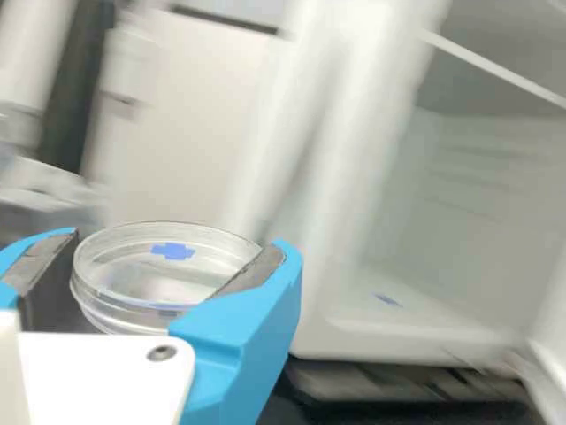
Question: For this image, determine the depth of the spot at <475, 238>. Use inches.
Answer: It's 22.2 in away.

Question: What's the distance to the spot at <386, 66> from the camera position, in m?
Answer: Estimated at 0.293 m.

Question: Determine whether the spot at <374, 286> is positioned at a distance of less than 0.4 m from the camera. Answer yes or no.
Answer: no

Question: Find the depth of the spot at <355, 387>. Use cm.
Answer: 36.1 cm or so.

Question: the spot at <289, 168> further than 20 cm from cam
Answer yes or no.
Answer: yes

